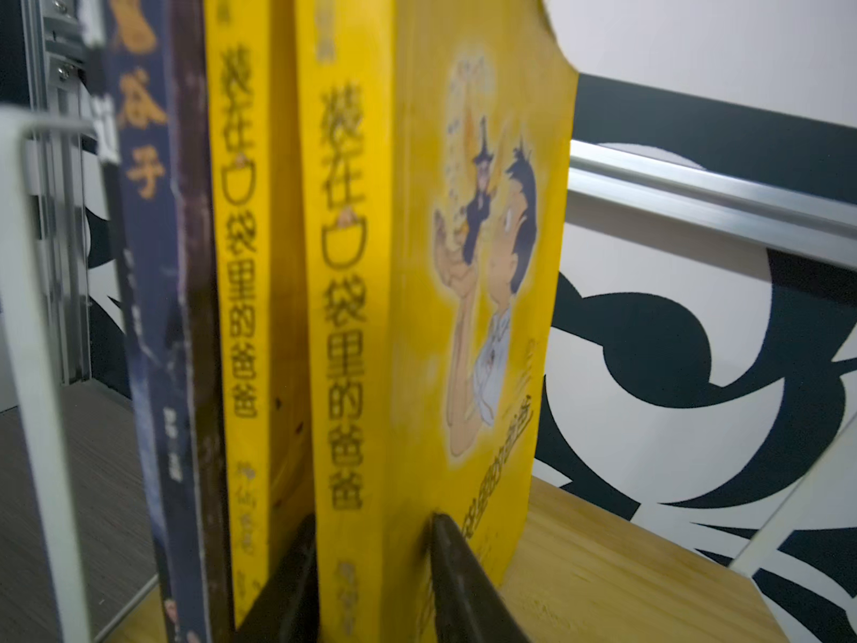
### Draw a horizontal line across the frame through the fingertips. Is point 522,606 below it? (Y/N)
Y

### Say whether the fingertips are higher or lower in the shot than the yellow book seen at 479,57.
lower

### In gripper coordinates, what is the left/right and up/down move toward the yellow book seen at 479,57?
2.5 cm to the right and 10.2 cm up

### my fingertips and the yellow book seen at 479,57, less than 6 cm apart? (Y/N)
N

